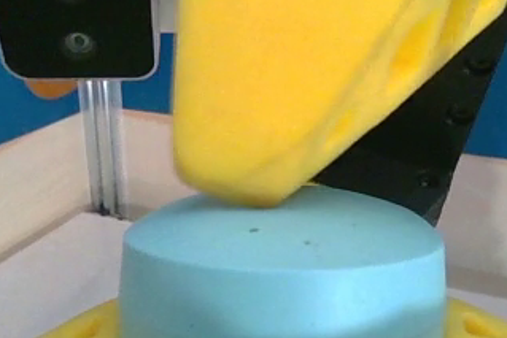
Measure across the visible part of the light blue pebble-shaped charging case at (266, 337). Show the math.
Physical size ≈ 3.6 cm
Endpoints: (121, 337), (442, 337)
Size in pixels = 442 - 121 = 321 px
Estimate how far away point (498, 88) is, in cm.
66.2
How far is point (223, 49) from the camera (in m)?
0.08
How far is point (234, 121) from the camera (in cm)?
7.9
